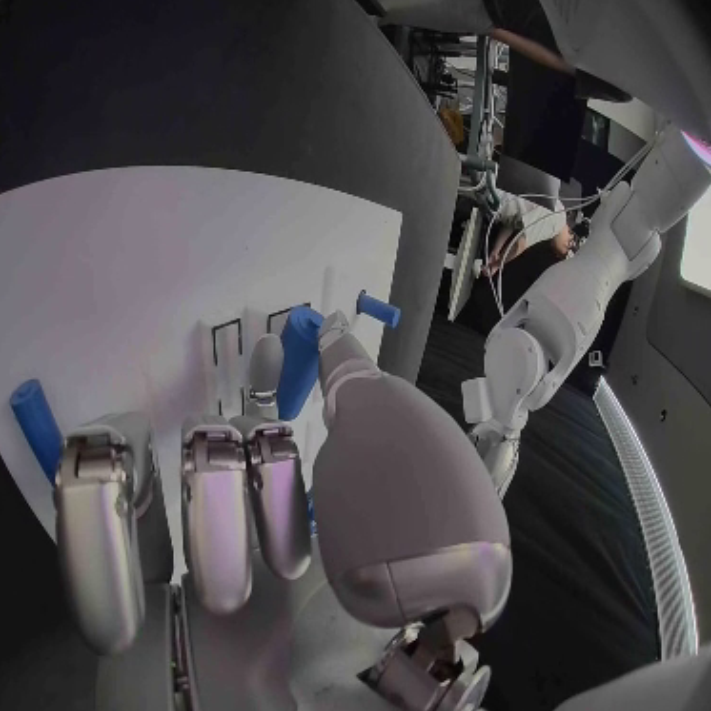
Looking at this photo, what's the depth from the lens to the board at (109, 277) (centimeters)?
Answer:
approx. 7.4 centimeters
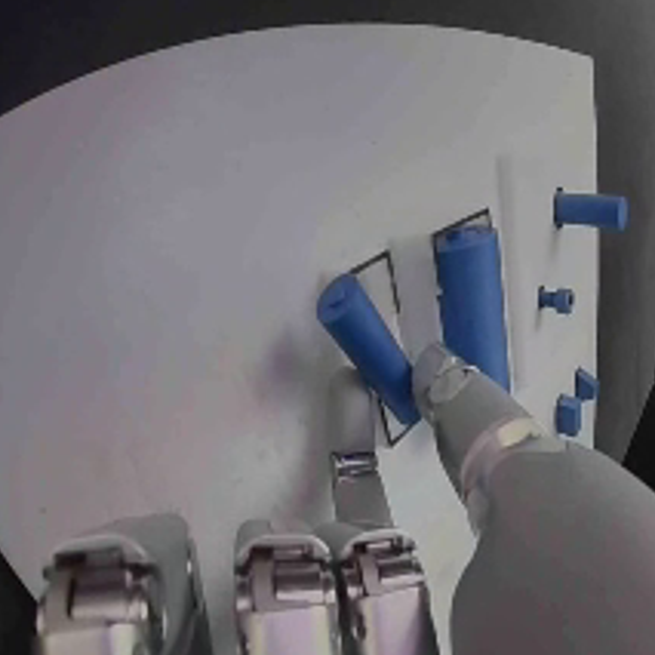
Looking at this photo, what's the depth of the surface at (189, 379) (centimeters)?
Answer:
approx. 11.7 centimeters
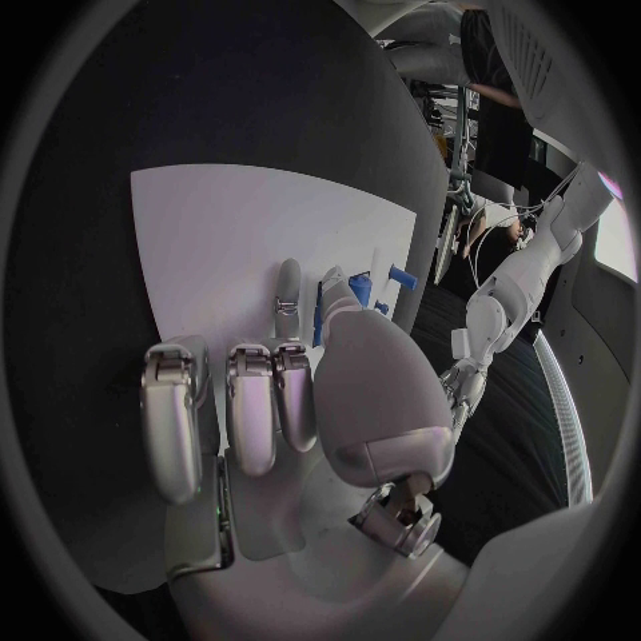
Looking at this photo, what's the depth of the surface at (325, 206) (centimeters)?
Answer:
approx. 13.5 centimeters
